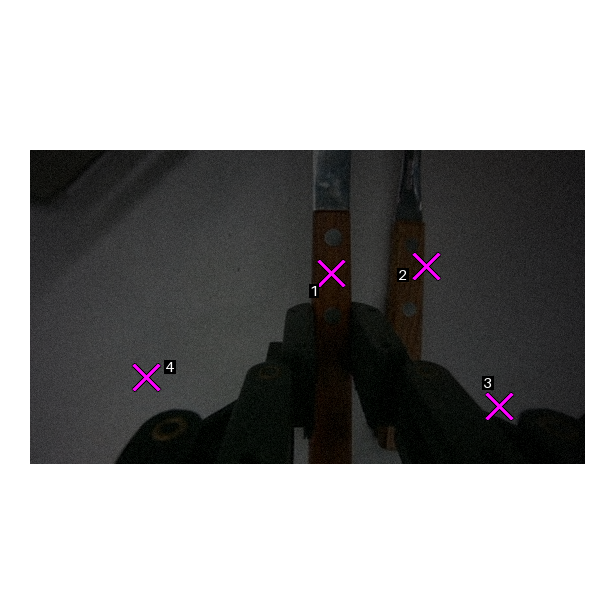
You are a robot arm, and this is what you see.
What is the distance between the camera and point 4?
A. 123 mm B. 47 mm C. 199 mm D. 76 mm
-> A
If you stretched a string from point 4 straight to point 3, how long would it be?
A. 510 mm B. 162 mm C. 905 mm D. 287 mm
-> B
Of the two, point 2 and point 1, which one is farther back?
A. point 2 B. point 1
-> A
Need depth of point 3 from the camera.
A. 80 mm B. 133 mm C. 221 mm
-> B
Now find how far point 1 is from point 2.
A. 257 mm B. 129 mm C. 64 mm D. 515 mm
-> C
